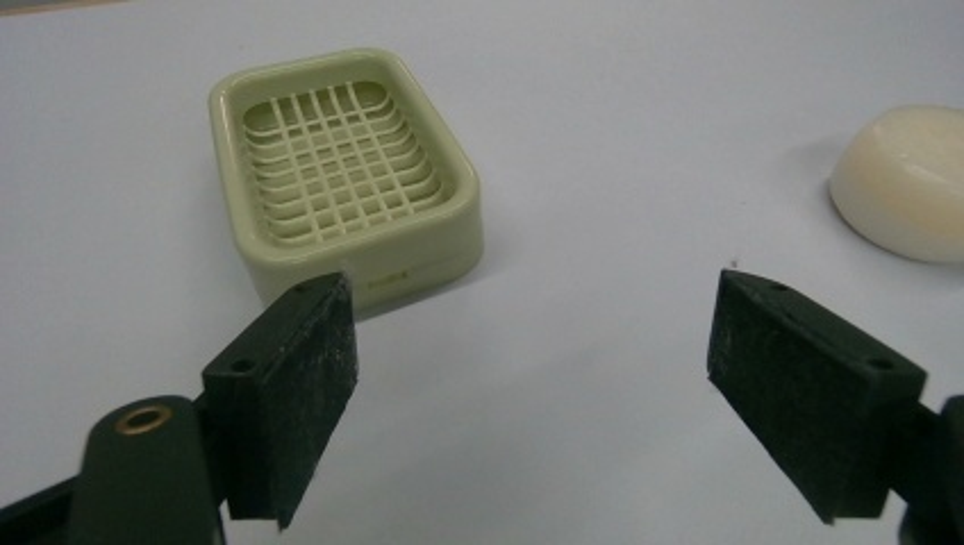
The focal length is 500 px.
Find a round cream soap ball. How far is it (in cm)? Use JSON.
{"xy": [899, 173], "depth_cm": 18.3}
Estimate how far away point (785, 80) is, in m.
0.279
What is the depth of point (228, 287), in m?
0.183
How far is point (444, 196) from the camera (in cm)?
18.8
